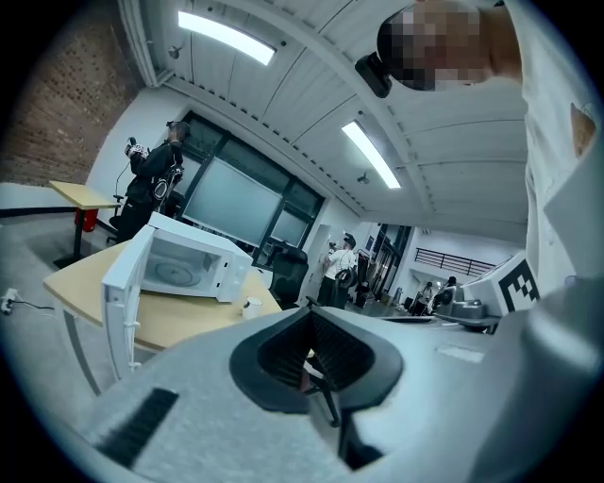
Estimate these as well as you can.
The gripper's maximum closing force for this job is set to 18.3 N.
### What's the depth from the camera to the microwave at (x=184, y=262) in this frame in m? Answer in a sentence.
Relative to the camera, the microwave at (x=184, y=262) sits at a depth of 0.60 m.

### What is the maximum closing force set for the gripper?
18.3 N

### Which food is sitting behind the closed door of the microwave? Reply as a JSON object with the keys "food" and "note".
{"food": null, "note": "The microwave door is open, not closed, and no food can be seen inside."}

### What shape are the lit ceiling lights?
They are long, narrow rectangular strips.

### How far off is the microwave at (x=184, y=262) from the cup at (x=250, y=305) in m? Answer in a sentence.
The direct distance between the cup at (x=250, y=305) and the microwave at (x=184, y=262) works out to 0.42 m.

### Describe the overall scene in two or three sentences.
A wide fisheye view shows an indoor workspace with a brick wall, large windows and a pale ceiling. A white appliance sits on a light wooden table, and a dark gripper is in the foreground. Several people are in the room, including one close to the camera whose face is pixelated.

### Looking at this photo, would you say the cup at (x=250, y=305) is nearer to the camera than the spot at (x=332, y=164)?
Yep

